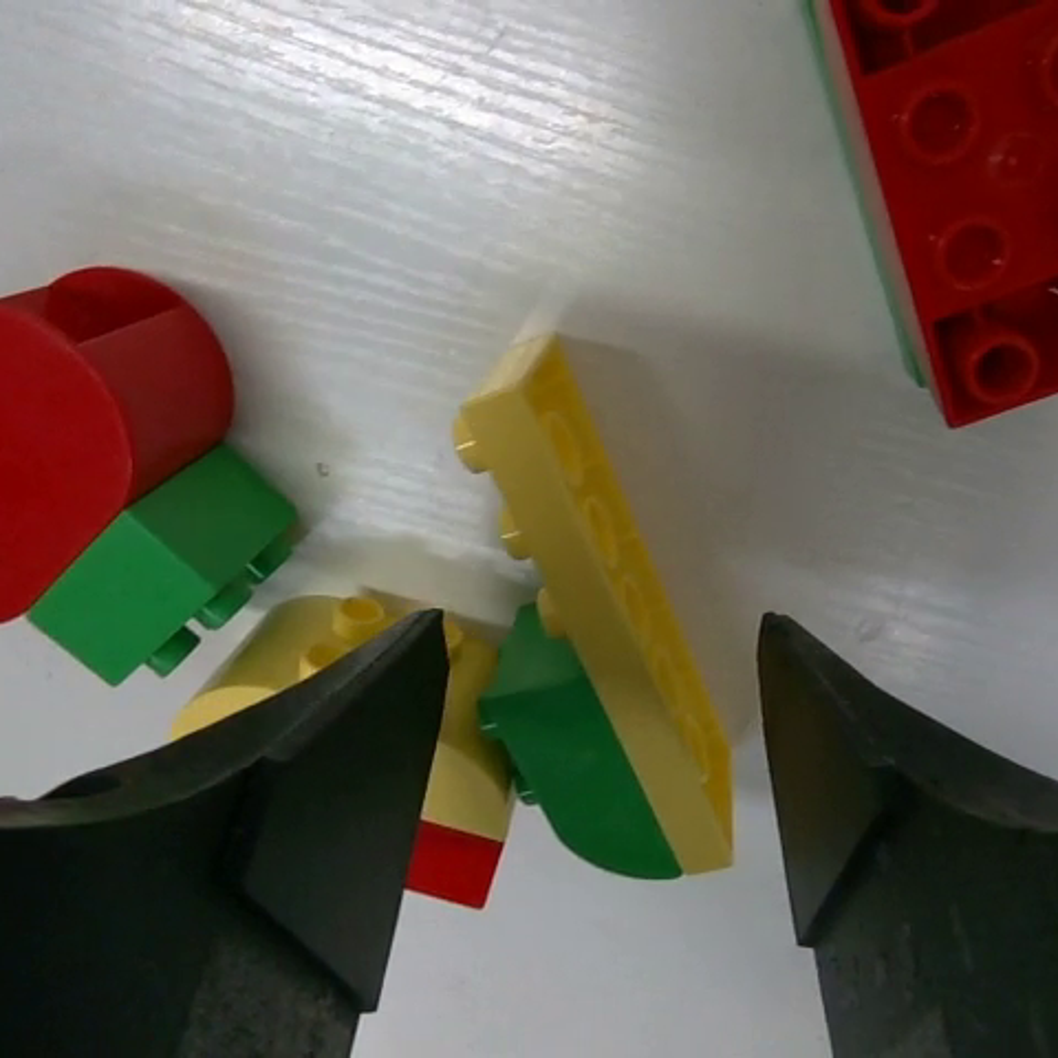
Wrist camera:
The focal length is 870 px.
Q1. If someone who confuses left with right were asked to point at the object on the right here, which would they point at, the red brick at pixel (x=997, y=188) or the yellow flat brick at pixel (x=602, y=574)?
A1. the yellow flat brick

Q2. To help a person at the camera spot the red brick at pixel (x=997, y=188), should I tell them it's right or left of the red cylinder at pixel (x=27, y=450)?
A2. right

Q3. Which side of the green brick at pixel (x=164, y=565), right or left, should a spoon go if it must sit between the green brick at pixel (x=164, y=565) and the yellow flat brick at pixel (x=602, y=574) in the picture?
A3. right

Q4. On the horizontal interval spanning the centers of the yellow-on-red rounded brick at pixel (x=296, y=642) and the red cylinder at pixel (x=27, y=450), which end, left or right, is the yellow-on-red rounded brick at pixel (x=296, y=642) at?
A4. right

Q5. Where, left or right, would the yellow-on-red rounded brick at pixel (x=296, y=642) be in a top-bottom flipped copy of the picture?
A5. left

Q6. If this photo were flipped upside down, would the green brick at pixel (x=164, y=565) appear above the red brick at pixel (x=997, y=188)?
A6. yes

